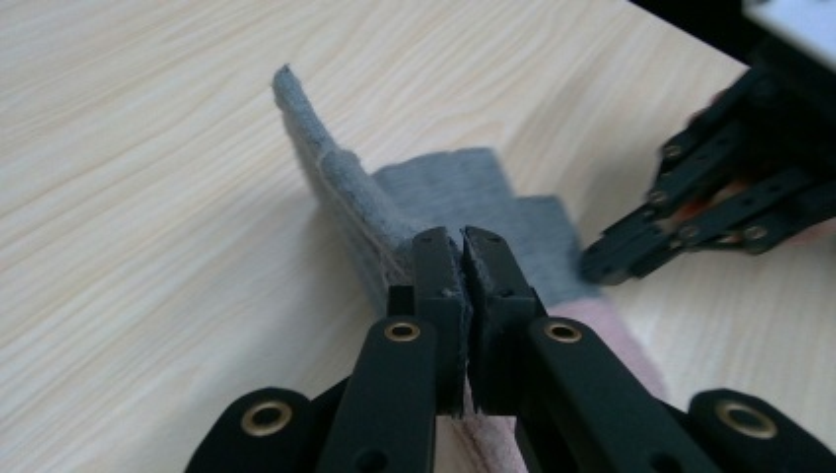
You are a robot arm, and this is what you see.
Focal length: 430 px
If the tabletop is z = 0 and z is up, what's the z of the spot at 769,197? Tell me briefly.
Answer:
Its height is 76 mm.
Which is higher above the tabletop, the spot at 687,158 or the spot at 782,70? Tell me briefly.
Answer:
It's the spot at 782,70.
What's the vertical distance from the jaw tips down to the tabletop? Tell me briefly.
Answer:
I'd estimate 86 mm.
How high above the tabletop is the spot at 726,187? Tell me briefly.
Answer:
It's 57 mm up.
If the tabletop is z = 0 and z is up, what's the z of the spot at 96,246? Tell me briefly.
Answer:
It's 0 mm up.
